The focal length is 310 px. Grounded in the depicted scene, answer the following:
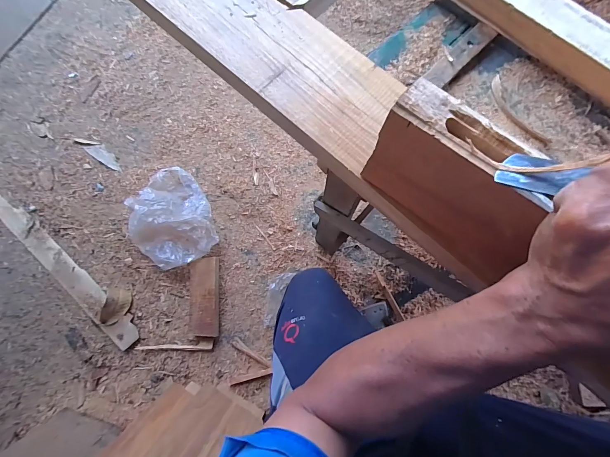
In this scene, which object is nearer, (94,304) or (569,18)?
(569,18)

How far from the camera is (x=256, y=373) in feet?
2.364

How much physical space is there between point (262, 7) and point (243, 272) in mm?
578

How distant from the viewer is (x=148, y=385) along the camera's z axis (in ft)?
2.378

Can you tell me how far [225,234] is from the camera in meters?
0.798

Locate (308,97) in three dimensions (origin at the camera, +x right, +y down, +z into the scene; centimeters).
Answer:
(0.3, -13.1, 30.9)

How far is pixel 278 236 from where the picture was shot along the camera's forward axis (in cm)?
80.1

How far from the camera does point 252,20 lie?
331 mm

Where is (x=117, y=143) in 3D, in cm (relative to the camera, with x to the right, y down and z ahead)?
(-50.0, -22.7, 82.4)

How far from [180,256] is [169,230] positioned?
2.89 inches

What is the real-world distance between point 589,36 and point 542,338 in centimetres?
35.2

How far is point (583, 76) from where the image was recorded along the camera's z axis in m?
0.343

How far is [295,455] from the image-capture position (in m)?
0.237

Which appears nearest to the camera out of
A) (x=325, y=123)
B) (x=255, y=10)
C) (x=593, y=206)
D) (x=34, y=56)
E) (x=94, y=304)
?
(x=593, y=206)

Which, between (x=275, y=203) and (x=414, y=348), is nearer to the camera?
(x=414, y=348)

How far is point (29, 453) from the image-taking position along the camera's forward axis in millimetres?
563

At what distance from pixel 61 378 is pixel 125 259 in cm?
31.2

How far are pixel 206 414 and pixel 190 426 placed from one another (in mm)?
47

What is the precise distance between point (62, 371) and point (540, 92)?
3.525 ft

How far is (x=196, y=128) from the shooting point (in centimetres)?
84.4

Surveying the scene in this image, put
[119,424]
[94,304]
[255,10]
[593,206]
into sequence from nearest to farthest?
[593,206] < [255,10] < [119,424] < [94,304]

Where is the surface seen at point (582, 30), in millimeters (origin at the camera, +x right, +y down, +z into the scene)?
(296, -212, 331)

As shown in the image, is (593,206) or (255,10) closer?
(593,206)
